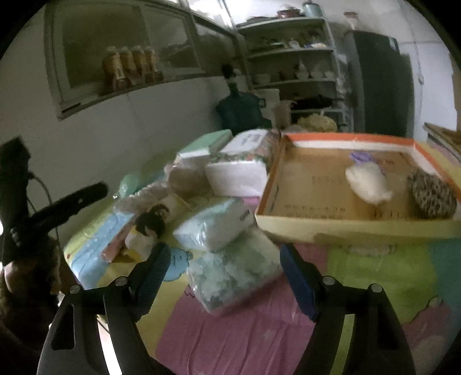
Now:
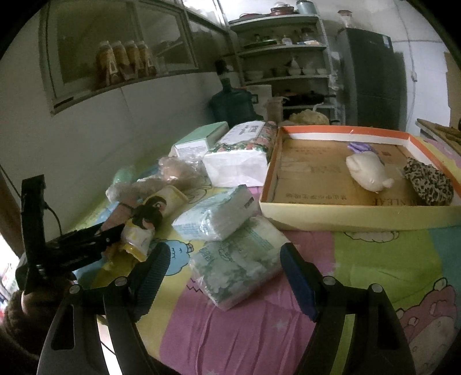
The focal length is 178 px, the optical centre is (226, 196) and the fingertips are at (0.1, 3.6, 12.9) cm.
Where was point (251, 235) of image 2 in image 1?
[245, 247]
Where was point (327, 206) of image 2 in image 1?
[324, 219]
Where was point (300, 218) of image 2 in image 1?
[297, 231]
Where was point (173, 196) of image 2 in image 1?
[175, 204]
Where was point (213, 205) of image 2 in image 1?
[210, 217]
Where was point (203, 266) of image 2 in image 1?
[198, 275]
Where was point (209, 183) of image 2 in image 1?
[211, 192]
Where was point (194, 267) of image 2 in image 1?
[191, 275]
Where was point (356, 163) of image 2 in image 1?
[356, 175]
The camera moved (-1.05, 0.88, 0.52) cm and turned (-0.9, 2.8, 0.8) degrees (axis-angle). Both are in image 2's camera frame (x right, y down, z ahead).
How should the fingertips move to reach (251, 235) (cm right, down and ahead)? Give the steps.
In image 1: (245, 247)
Lens distortion: small
Corrected for the turn = (245, 247) rotated by (0.9, -2.8, -0.8) degrees = (237, 244)
Shift in x = 237 - 251 = -14 px
Pixels from centre = 237 - 226 = 11 px
Depth = (focal length × move right - pixels from centre × move ahead) / shift = (178 × (-1.05) - 11 × 0.52) / (-14) = (-186.9 - 5.72) / (-14) = -192.62 / (-14) = 13.8 cm
Right of the camera = (x - centre x) × depth / focal length = (251 - 226) × 13.8 / 178 = 1.9 cm
Down from the camera = (y - centre y) × depth / focal length = (235 - 196) × 13.8 / 178 = 3.0 cm
Offset = (right, down, depth) - fingertips = (1.9, 3.0, 13.8) - (0.1, 3.6, 12.9) = (1.8, -0.6, 0.9) cm
Between the fingers? maybe
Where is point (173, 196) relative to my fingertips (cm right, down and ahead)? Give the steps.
In image 1: (175, 204)
Lens distortion: small
Corrected for the turn = (175, 204) rotated by (0.9, -2.8, -0.8) degrees = (166, 202)
Shift in x = 166 - 173 = -7 px, too small to triangulate
Depth by eye ≈ 23.1 cm
Right of the camera ≈ -7.2 cm
Down from the camera ≈ 0.0 cm
Offset = (right, down, depth) - fingertips = (-7.2, 0.0, 23.1) - (0.1, 3.6, 12.9) = (-7.3, -3.6, 10.2) cm
Between the fingers? no
